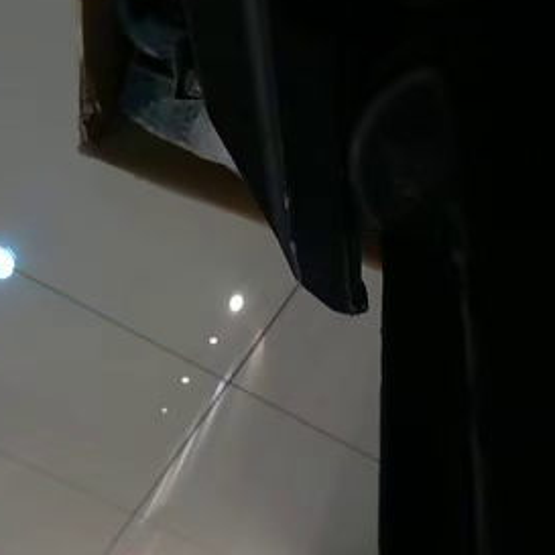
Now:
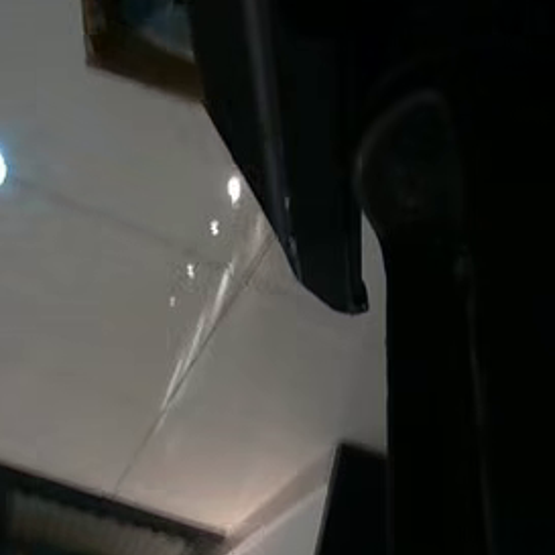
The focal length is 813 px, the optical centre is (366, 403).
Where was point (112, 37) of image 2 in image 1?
[109, 124]
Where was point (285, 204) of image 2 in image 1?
on the gripper
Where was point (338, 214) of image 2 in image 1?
on the gripper
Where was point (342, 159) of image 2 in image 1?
on the gripper
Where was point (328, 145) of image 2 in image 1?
on the gripper
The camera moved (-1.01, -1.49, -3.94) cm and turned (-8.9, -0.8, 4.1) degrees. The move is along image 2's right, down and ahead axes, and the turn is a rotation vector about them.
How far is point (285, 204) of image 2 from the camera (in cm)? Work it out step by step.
In image 1: it moves with the camera, so can't triangulate
Depth by eye ≈ 7.6 cm
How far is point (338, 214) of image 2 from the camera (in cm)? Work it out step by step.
In image 1: it moves with the camera, so can't triangulate
Depth by eye ≈ 7.8 cm
